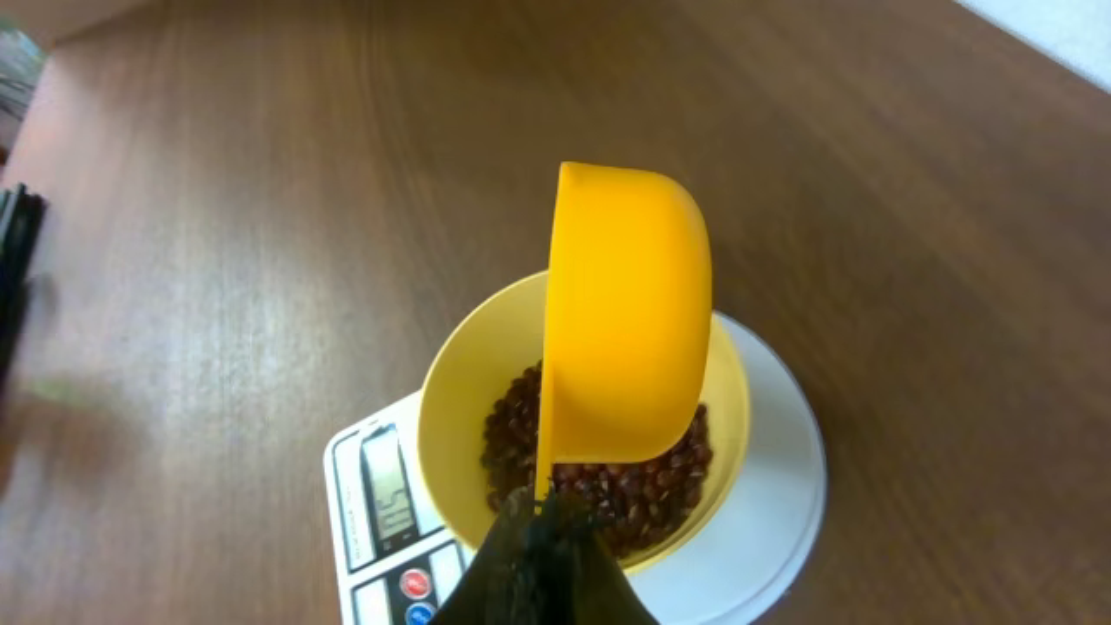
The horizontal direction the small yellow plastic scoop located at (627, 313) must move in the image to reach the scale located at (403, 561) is left.
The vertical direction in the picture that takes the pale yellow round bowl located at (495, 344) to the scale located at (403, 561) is down.
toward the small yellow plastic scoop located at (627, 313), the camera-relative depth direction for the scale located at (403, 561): closer
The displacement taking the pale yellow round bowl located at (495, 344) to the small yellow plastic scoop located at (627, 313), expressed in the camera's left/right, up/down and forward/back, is 0.04m right, 0.01m up and 0.15m back.
